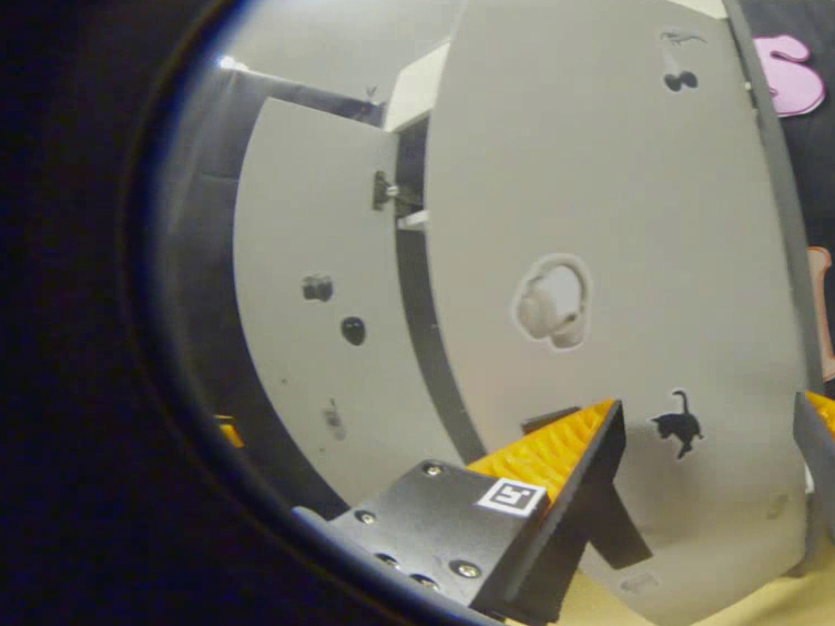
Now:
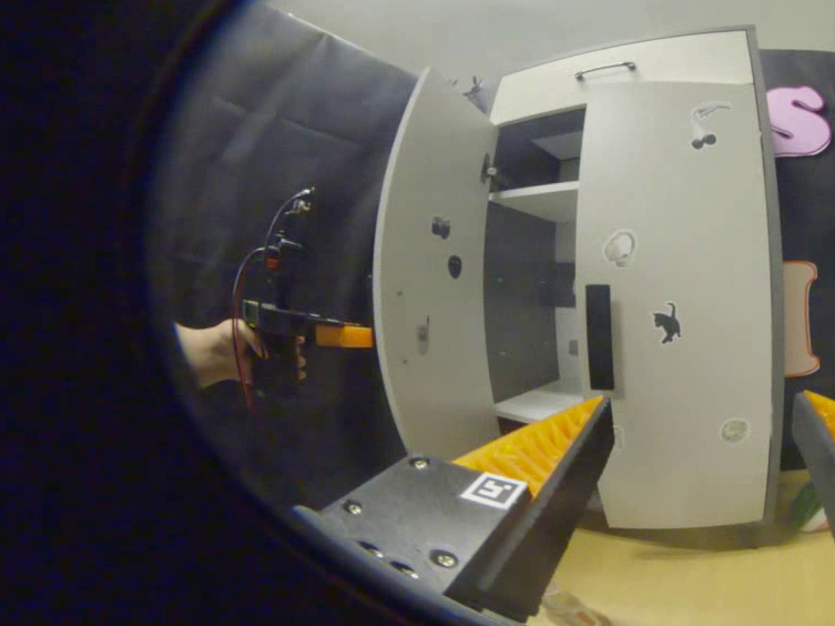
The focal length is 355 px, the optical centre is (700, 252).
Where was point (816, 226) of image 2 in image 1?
[824, 198]
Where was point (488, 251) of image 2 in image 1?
[408, 295]
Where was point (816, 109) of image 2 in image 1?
[801, 60]
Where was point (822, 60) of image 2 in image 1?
[797, 7]
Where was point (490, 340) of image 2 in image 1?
[441, 402]
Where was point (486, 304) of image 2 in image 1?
[423, 361]
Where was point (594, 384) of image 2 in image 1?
hidden
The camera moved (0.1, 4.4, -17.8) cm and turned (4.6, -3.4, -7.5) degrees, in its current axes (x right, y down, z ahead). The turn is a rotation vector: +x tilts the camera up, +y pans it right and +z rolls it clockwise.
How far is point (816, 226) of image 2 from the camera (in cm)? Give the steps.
Same point in image 1: (824, 198)
Lens distortion: too large to triangulate
Depth ≈ 80.8 cm
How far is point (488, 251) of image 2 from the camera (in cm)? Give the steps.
Same point in image 1: (408, 295)
Lens distortion: too large to triangulate
Depth ≈ 56.2 cm
